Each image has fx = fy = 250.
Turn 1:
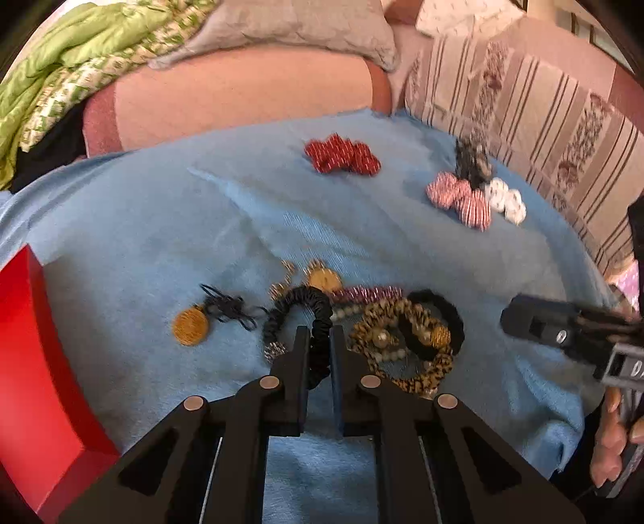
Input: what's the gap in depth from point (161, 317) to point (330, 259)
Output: 2.2 in
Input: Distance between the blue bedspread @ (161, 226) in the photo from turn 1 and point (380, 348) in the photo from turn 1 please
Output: 8.5 in
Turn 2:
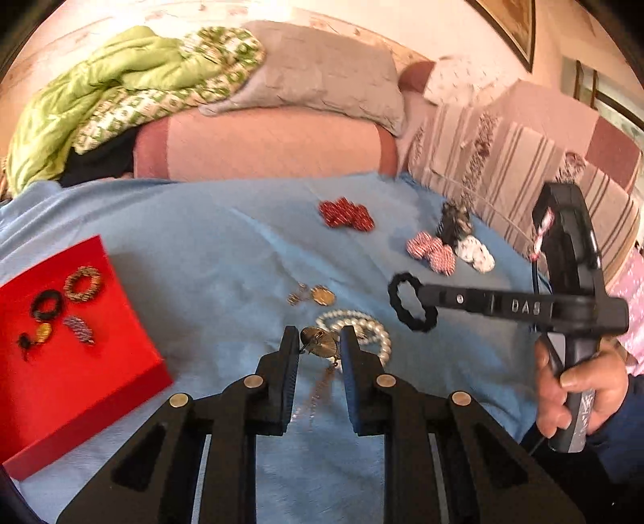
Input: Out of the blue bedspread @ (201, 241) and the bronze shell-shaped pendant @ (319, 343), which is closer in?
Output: The bronze shell-shaped pendant
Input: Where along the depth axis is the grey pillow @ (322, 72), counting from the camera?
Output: 21.8 in
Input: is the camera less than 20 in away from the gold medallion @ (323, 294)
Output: Yep
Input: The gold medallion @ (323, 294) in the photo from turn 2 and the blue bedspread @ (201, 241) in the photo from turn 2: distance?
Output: 7.5 in
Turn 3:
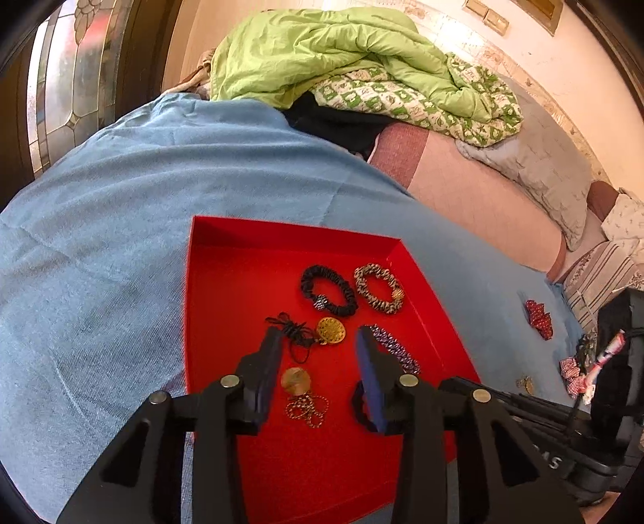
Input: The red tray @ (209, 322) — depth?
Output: 6.6 in
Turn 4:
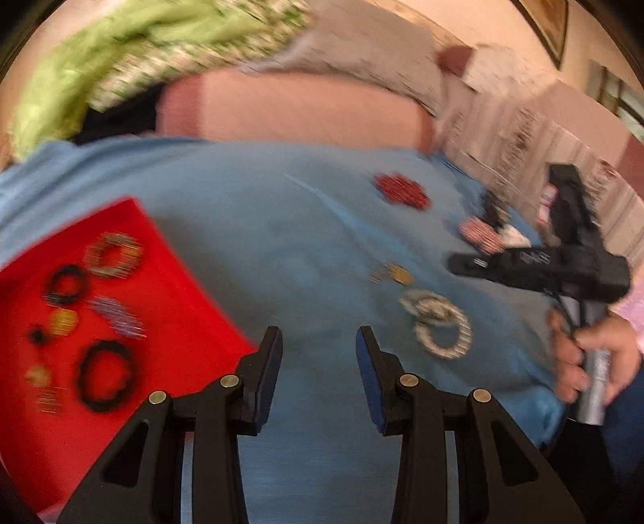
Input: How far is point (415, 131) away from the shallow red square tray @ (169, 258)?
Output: 30.1 in
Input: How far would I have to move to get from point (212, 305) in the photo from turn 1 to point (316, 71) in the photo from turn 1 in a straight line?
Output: 23.0 in
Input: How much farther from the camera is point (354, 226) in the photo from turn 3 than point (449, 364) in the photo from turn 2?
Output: 4.6 in
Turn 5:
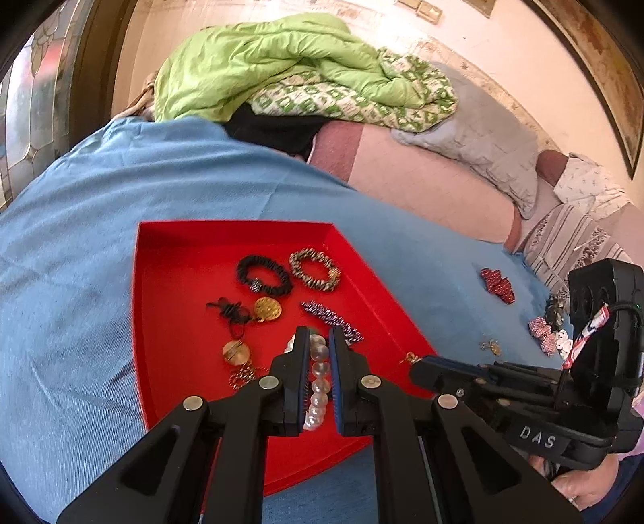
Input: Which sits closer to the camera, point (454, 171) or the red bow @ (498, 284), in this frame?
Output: The red bow @ (498, 284)
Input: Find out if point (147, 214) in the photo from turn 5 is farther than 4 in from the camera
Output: Yep
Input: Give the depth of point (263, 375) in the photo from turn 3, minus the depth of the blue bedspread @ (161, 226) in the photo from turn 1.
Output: -4.8 in
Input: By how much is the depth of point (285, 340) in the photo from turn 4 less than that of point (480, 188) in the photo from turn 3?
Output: 13.5 in
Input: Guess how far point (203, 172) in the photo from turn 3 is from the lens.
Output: 10.7 in
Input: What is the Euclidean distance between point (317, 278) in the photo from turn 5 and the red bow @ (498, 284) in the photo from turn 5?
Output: 15.8 in
